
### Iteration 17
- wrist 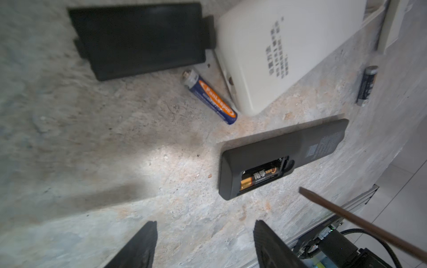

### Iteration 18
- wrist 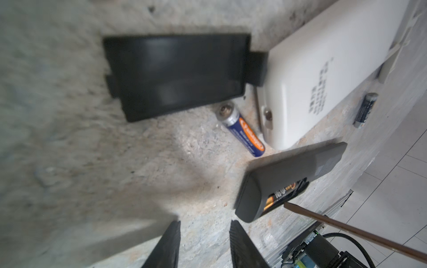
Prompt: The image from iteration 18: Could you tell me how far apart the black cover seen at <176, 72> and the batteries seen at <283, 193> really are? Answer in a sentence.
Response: distance from the black cover seen at <176, 72> to the batteries seen at <283, 193> is roughly 11.9 cm

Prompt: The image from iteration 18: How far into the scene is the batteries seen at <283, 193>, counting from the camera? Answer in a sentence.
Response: The distance from the camera to the batteries seen at <283, 193> is 12.2 cm.

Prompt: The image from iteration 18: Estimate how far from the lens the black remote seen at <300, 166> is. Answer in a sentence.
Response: From the lens, the black remote seen at <300, 166> is about 13.0 cm away.

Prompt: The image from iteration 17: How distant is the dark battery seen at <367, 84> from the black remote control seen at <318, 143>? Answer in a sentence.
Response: A string stretched from the black remote control seen at <318, 143> to the dark battery seen at <367, 84> would measure 8.1 cm.

